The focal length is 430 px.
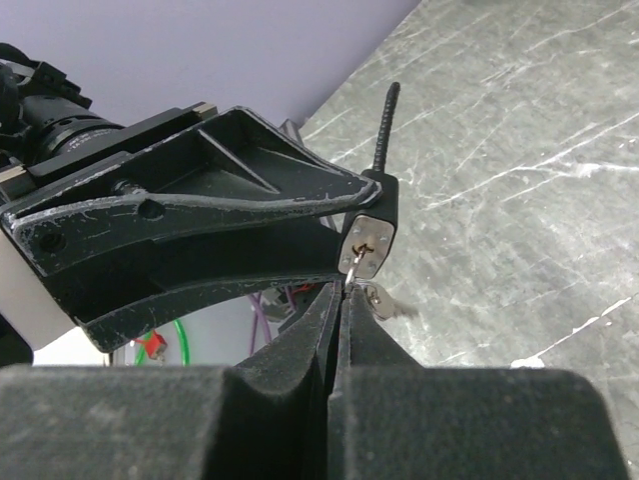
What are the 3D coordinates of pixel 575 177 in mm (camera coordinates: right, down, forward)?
(232, -57, 370)

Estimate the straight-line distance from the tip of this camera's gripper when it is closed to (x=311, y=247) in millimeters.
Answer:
45

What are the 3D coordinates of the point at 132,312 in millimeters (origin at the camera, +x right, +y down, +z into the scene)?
(-76, 30, 185)

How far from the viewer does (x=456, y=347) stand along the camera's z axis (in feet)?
1.301

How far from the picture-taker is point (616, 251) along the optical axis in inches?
12.82

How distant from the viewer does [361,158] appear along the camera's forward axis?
23.12 inches

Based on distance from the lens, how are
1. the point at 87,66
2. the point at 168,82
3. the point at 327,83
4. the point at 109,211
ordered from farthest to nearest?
the point at 327,83, the point at 168,82, the point at 87,66, the point at 109,211

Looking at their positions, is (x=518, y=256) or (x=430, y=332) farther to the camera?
(x=430, y=332)

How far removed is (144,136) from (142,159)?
0.018 metres

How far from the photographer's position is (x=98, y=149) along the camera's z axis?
0.584ft

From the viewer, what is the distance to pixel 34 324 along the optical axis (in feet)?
0.621

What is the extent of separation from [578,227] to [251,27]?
0.515 meters

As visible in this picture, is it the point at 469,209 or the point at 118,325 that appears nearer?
the point at 118,325

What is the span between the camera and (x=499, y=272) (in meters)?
0.392

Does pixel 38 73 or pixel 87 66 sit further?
pixel 87 66

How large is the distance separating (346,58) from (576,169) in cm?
43.6

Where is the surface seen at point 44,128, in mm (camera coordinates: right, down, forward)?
(-131, -54, 220)

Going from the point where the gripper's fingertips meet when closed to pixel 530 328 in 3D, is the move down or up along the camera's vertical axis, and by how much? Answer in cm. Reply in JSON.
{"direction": "down", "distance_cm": 5.7}

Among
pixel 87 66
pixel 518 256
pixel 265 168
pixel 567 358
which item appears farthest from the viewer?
pixel 87 66

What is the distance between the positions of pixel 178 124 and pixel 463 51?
0.447m

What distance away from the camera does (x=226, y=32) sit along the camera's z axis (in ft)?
2.057

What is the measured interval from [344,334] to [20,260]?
14.4cm

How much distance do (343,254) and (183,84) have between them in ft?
1.935

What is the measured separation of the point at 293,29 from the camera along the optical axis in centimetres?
64.2

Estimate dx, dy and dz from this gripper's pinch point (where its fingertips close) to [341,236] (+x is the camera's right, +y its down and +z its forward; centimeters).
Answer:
(0.0, -1.9, 1.8)

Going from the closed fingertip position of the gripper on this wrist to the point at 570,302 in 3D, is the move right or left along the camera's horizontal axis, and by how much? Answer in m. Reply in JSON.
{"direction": "right", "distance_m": 0.199}

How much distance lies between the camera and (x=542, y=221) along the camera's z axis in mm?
378
